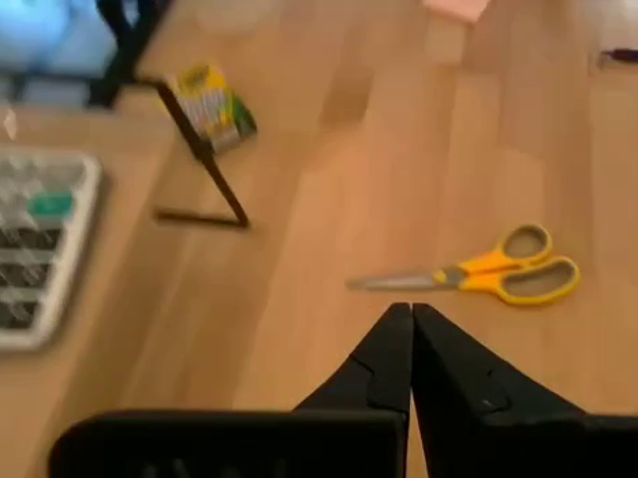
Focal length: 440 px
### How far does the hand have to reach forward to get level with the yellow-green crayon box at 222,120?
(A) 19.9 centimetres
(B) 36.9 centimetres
(B) 36.9 centimetres

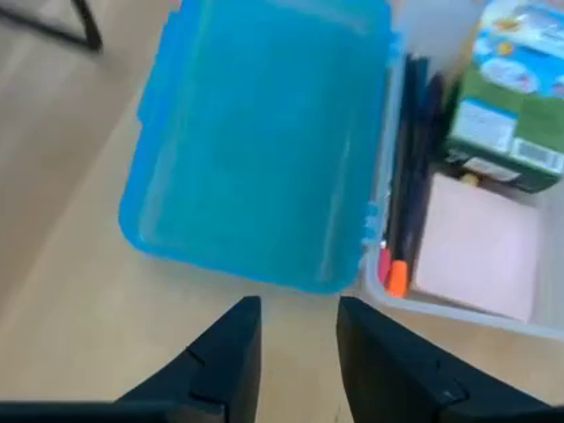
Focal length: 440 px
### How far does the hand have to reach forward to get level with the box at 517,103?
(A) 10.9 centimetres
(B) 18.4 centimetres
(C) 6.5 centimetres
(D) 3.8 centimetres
(B) 18.4 centimetres

